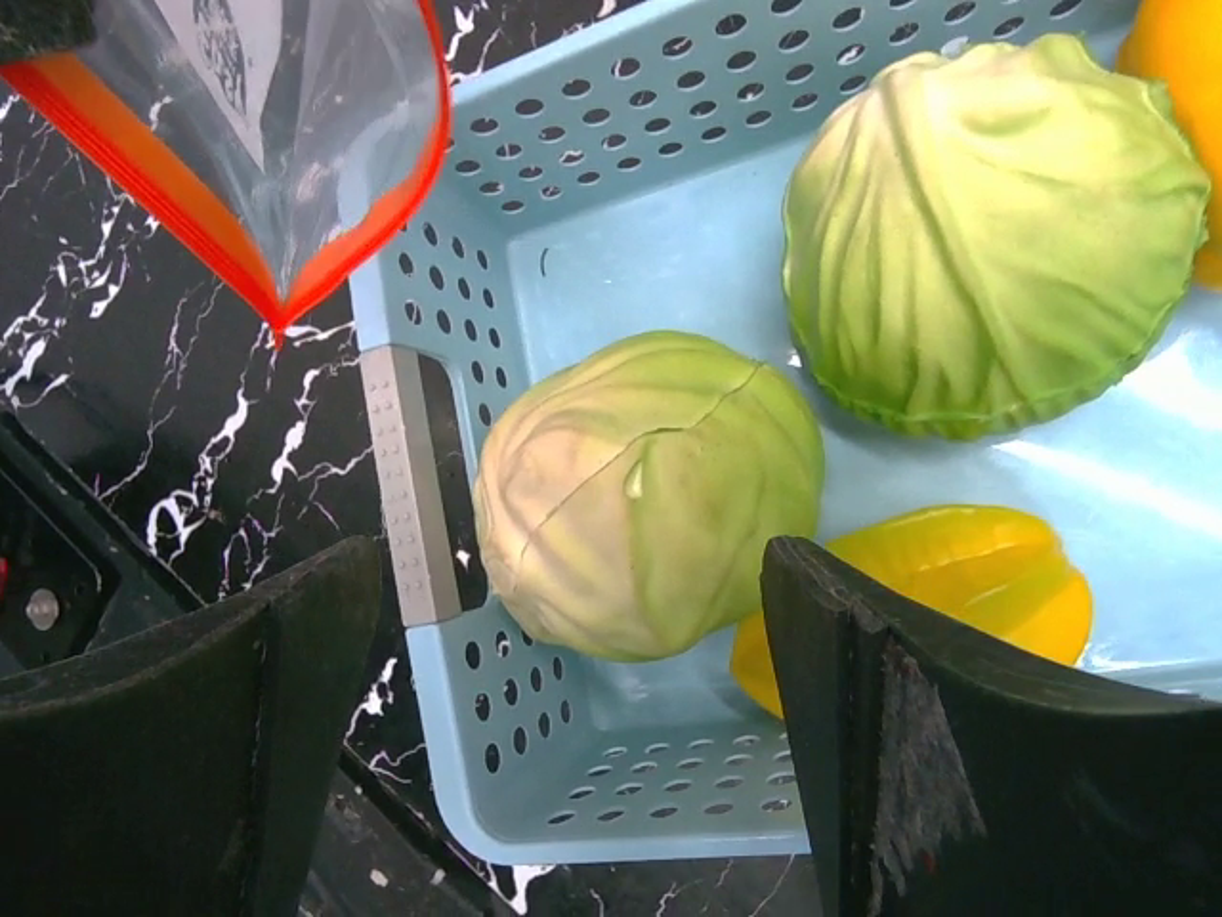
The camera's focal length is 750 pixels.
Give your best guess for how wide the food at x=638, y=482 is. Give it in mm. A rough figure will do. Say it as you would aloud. ninety-three millimetres
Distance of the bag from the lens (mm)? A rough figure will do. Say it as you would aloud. one hundred thirty-five millimetres
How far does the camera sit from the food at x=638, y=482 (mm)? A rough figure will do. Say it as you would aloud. one hundred seventy millimetres
